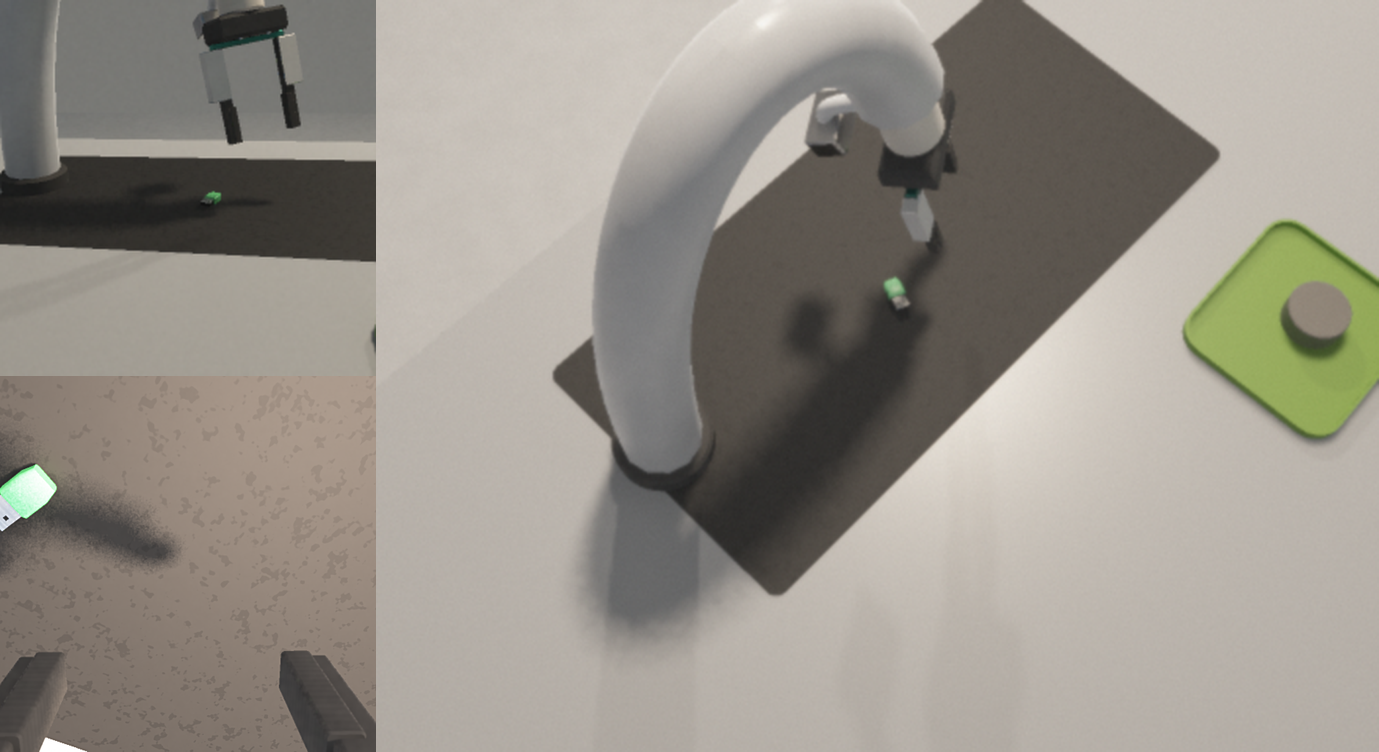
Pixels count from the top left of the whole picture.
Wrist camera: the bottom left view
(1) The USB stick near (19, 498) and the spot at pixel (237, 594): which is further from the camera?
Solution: I'd go with the spot at pixel (237, 594).
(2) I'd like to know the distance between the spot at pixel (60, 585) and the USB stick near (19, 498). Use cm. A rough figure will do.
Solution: Around 5 cm.
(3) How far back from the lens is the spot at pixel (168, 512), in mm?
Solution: Estimated at 199 mm.
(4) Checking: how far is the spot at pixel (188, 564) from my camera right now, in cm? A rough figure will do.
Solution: Close to 21 cm.
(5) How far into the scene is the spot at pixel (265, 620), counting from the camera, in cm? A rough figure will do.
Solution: Roughly 23 cm.
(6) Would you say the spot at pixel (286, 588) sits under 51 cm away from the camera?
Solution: yes
